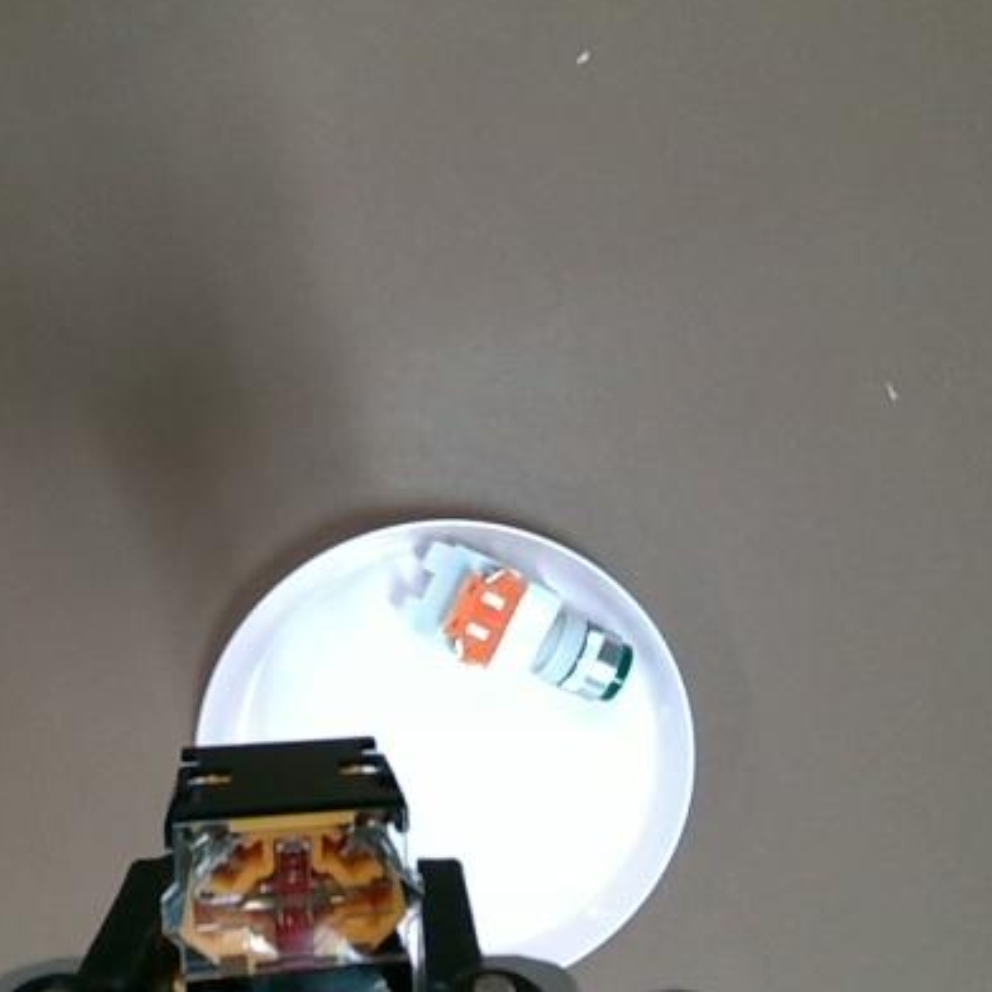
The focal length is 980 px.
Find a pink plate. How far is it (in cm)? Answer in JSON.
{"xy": [558, 816], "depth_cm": 37.5}
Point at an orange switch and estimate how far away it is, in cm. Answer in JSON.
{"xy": [297, 899], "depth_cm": 13.7}
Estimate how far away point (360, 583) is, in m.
0.360
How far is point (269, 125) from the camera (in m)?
0.347
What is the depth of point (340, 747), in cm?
15.6
